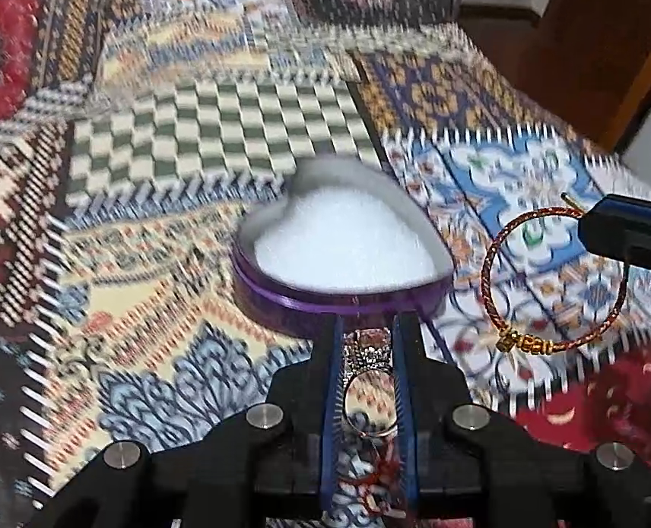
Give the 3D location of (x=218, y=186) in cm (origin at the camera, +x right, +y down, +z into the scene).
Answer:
(-6.2, -4.3, 26.0)

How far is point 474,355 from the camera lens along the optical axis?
0.211 metres

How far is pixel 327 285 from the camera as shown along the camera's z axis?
0.203 meters

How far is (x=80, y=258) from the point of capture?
229mm

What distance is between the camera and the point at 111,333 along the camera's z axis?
0.662 feet

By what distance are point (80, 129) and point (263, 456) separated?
0.909 feet

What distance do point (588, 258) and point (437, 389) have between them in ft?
0.700

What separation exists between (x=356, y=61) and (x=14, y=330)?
1.073 feet

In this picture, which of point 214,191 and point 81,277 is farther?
point 214,191

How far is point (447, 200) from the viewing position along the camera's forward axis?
28.9cm

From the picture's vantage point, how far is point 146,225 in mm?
245

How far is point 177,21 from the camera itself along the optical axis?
0.476 meters

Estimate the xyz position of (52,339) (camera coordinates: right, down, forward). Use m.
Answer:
(-0.129, 0.039, 0.193)

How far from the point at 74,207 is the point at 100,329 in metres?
0.087

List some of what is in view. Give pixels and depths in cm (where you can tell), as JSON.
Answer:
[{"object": "red-and-gold bracelet", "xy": [549, 282]}, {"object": "heart-shaped box", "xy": [342, 260], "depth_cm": 21.4}, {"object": "ring", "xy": [366, 389]}, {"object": "patchwork bedspread", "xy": [217, 131], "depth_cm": 28.9}]

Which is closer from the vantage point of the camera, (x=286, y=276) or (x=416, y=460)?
(x=416, y=460)

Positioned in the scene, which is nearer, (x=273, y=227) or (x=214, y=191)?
(x=273, y=227)

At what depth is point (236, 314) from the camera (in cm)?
21.2
